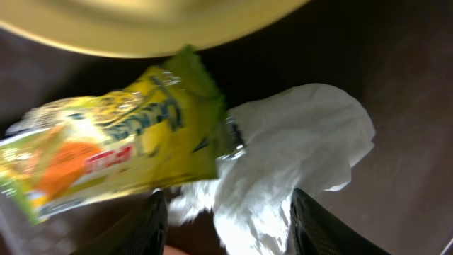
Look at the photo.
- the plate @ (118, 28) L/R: Left.
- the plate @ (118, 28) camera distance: 3 inches.
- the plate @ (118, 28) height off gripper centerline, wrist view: Up by 3 inches.
